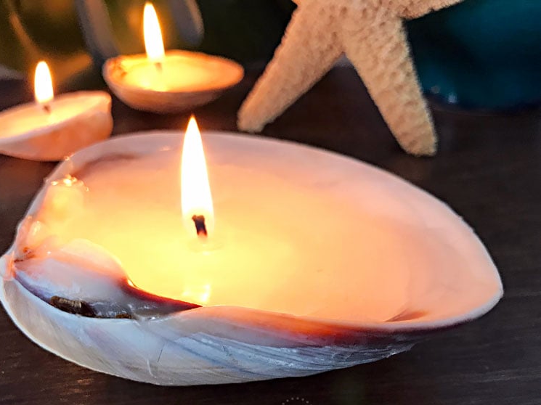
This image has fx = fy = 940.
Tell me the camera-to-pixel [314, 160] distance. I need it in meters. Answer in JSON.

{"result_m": 0.214}

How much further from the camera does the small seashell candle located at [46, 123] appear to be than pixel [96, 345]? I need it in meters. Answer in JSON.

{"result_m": 0.107}

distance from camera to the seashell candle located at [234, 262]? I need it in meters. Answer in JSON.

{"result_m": 0.192}

